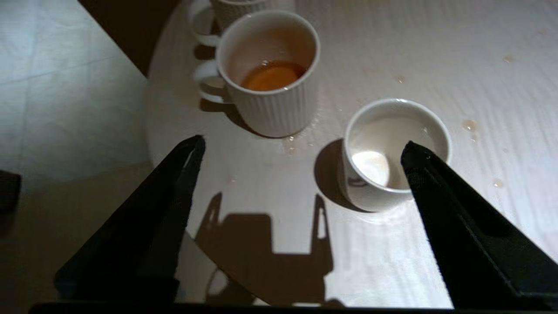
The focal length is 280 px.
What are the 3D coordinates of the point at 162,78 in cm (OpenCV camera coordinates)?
(-15.6, -11.1, 37.8)

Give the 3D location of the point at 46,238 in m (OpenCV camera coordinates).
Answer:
(-0.935, 0.311, 1.130)

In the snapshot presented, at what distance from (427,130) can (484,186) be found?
12.2cm

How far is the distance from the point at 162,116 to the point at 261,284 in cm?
23.5

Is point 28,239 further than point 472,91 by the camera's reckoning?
Yes

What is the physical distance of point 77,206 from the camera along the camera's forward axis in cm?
115.7

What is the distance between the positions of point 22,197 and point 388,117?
1.527 m

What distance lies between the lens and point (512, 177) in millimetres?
286

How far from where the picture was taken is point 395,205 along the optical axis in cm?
23.5

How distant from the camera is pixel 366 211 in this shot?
0.290 metres

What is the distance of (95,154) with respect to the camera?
3.975 ft

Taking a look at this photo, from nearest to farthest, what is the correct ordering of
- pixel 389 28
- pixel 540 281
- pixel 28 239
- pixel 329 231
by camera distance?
pixel 540 281
pixel 329 231
pixel 389 28
pixel 28 239

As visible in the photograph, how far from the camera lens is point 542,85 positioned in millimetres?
321

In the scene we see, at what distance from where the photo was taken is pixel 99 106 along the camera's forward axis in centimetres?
127.6

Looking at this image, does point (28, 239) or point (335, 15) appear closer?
point (335, 15)

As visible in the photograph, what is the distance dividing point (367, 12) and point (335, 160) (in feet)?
0.717

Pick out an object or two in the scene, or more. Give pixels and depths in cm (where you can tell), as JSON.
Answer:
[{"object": "cup", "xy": [395, 152]}, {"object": "taller ribbed white mug", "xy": [270, 74], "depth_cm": 32.1}]

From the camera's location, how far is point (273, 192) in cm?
31.1
